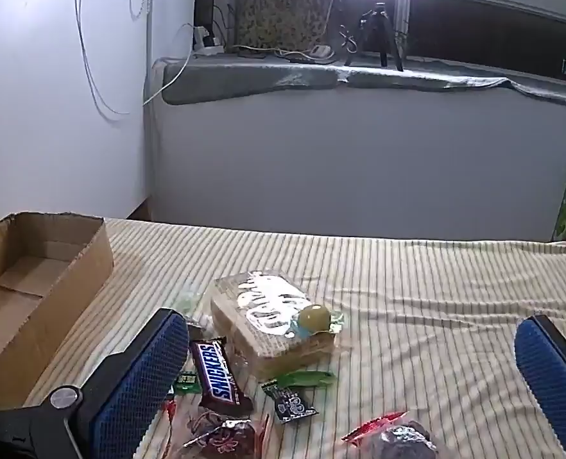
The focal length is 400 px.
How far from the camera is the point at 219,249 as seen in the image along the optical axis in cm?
49.2

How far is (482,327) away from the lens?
13.63 inches

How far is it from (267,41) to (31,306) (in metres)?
1.317

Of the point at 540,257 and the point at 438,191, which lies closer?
the point at 540,257

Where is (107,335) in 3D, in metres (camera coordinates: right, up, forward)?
(-0.171, -0.102, 0.346)

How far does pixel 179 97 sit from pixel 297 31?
723 mm

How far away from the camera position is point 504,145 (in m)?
0.825

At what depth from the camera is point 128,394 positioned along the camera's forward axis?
80 millimetres

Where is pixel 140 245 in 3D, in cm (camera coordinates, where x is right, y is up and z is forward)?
(-18.7, -2.3, 49.7)

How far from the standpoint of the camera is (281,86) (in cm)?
83.6

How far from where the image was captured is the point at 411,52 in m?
1.429

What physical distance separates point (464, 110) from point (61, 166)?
2.753ft

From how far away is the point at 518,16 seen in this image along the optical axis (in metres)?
1.275

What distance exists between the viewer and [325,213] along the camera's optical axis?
0.965 meters

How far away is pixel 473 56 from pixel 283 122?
1048mm

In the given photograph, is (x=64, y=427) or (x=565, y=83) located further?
(x=565, y=83)

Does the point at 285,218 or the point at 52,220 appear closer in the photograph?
the point at 52,220

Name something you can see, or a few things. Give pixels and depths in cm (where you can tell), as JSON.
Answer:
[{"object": "striped table", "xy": [443, 310], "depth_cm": 37.8}, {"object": "open cardboard box", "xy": [7, 304]}, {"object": "white cabinet", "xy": [26, 86], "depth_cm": 47.4}, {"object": "small round yellow sweet", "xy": [315, 318], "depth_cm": 31.3}, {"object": "small dark packet", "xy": [291, 403], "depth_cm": 27.4}]
